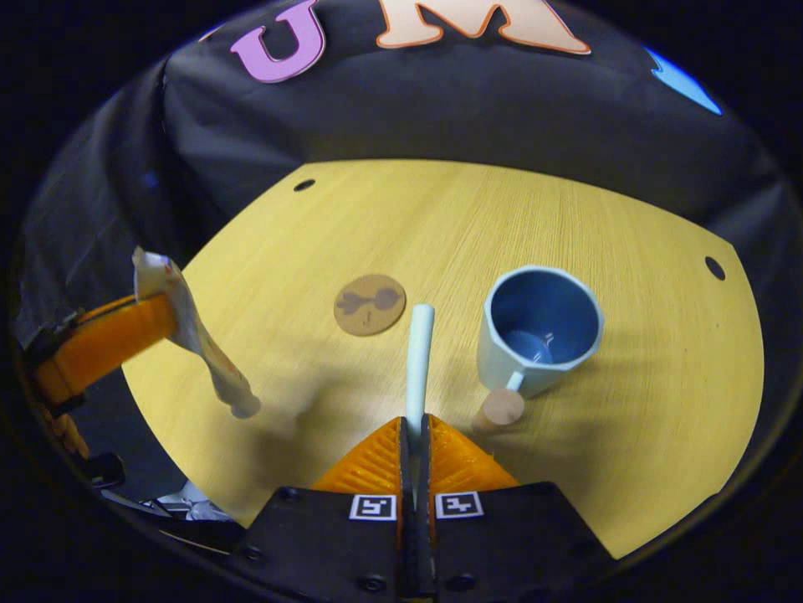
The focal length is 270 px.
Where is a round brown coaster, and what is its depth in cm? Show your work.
Location: (370, 302)
Opposite edges: (338, 322), (402, 287)
Size in pixels = sqrt((402 - 338)^2 + (322 - 287)^2) = 73 px
True size ≈ 8.7 cm
Depth = focal length * true size / size in pixels = 270 * 8.7 / 73 = 32.2 cm
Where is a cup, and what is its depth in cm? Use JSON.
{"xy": [541, 325], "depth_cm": 22.7}
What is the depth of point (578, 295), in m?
0.166
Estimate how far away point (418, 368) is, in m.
0.135
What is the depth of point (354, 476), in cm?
8.1
